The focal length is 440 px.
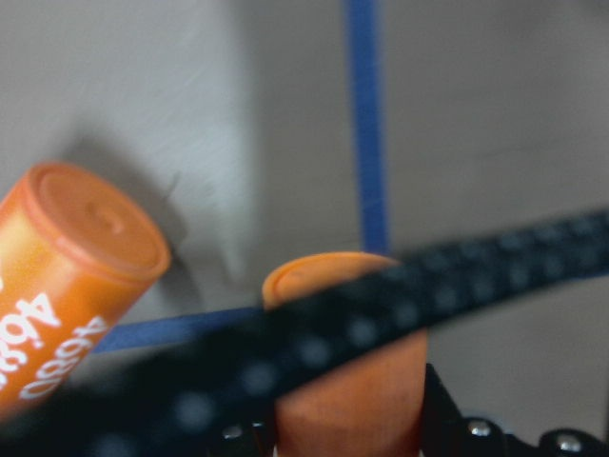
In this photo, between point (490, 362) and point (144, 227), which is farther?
point (490, 362)

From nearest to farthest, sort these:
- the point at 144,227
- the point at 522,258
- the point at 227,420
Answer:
1. the point at 227,420
2. the point at 144,227
3. the point at 522,258

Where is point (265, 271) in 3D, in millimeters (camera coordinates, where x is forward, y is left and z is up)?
(166, 16, -16)

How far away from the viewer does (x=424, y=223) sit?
0.165 m

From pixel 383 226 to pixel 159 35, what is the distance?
99mm

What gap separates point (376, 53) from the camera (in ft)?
0.474

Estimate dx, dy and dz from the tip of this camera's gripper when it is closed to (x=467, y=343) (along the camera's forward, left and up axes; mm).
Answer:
(21, -54, 11)

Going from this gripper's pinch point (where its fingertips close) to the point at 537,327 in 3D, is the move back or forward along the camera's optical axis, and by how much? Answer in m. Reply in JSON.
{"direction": "forward", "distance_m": 0.021}

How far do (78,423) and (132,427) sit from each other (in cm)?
2.2

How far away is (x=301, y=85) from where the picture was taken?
5.74 inches

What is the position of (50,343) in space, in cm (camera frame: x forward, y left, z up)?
(12.5, 7.3, -3.2)

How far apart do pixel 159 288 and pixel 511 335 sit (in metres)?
0.142

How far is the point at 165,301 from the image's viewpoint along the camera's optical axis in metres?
0.167

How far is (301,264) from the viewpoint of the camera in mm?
142

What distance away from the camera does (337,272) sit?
5.50 inches

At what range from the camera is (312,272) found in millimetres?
140

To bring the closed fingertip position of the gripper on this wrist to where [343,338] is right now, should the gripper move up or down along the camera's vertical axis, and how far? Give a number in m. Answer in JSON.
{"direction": "up", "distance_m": 0.027}

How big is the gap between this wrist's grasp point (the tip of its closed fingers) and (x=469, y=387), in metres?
0.064

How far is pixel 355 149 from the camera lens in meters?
0.154

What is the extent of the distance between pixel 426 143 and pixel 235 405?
10.6cm

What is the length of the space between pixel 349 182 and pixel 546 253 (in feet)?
0.268

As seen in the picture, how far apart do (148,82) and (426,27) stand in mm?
92

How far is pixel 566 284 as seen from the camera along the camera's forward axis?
6.89 inches

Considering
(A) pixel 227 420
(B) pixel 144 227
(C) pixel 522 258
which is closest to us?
(A) pixel 227 420

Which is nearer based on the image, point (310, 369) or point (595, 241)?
point (310, 369)

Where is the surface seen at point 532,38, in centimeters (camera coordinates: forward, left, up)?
(14.7, -7.5, 6.4)

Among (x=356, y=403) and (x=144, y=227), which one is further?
(x=144, y=227)
